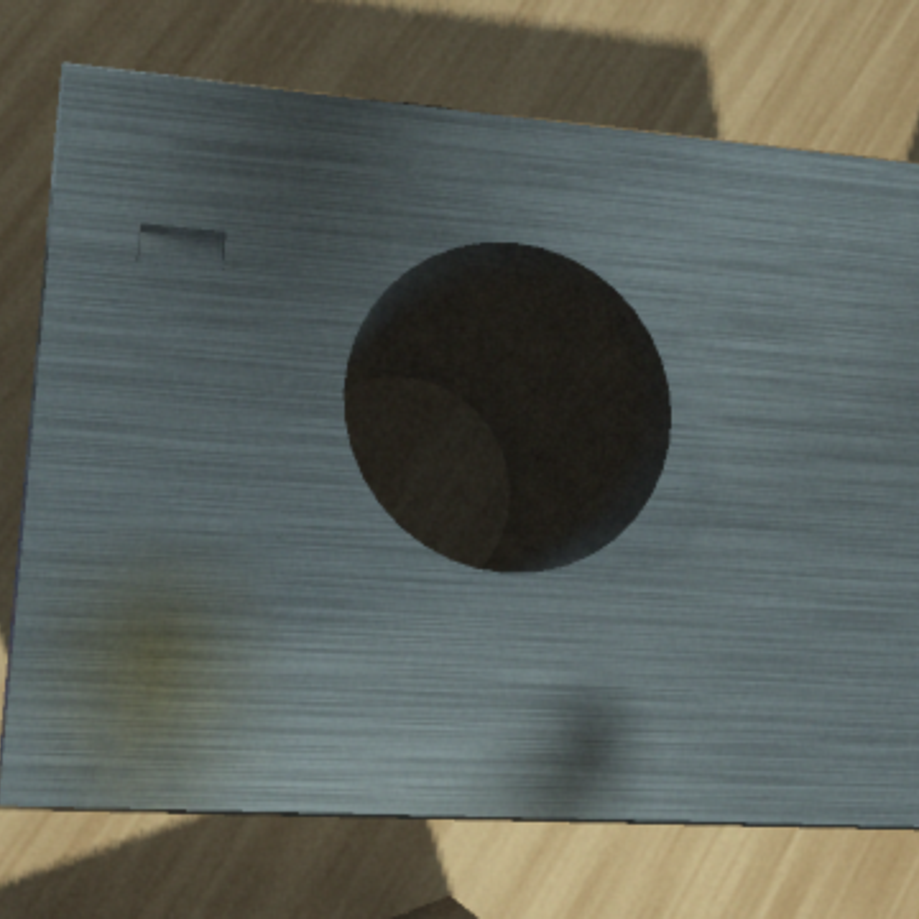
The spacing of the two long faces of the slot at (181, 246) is 5 mm.
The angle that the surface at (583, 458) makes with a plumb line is 0 deg.
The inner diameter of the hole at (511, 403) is 41 mm.
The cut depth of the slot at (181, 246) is 3 mm.
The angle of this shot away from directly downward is 17 deg.
